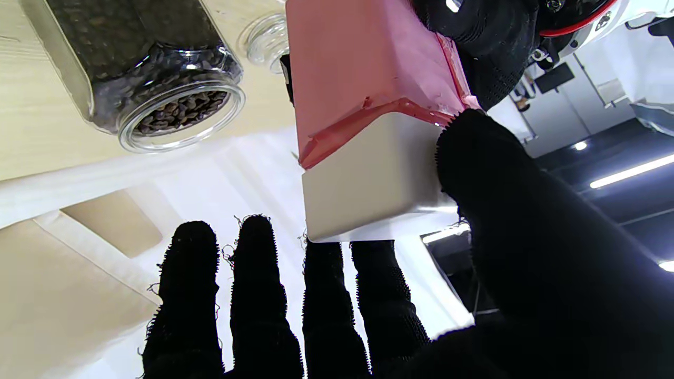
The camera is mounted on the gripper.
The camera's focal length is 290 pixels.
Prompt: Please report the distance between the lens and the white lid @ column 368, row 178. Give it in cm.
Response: 9.4 centimeters

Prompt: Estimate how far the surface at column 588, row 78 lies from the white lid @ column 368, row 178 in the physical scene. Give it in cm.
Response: 453.2 centimeters

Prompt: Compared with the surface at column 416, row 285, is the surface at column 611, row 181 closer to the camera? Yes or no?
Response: No

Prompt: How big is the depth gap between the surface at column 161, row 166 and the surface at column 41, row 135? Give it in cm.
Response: 21.8 centimeters

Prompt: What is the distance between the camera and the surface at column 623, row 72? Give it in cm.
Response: 207.8 centimeters

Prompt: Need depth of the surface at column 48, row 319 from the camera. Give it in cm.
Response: 35.0 centimeters

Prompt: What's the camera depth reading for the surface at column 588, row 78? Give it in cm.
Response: 328.0 centimeters

